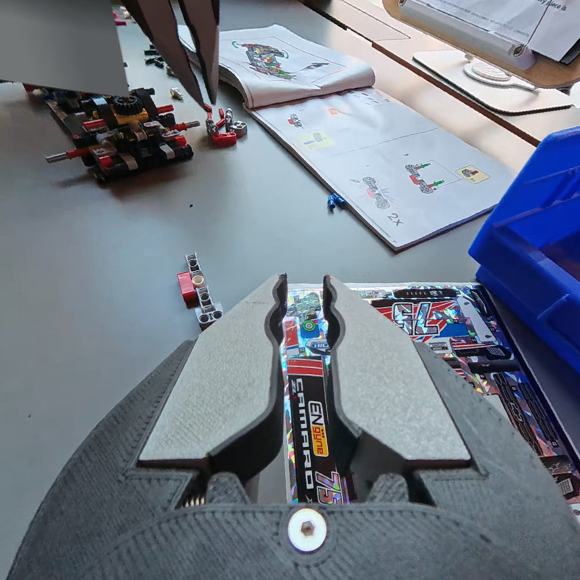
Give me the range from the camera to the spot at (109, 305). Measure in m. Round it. Roughly 0.21 m
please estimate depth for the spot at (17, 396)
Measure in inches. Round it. Roughly 7 in
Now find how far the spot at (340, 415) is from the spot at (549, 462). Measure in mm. Roughly 167 mm
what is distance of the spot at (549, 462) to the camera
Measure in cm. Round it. Roughly 16 cm
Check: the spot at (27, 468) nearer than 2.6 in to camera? No
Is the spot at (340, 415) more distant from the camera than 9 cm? No
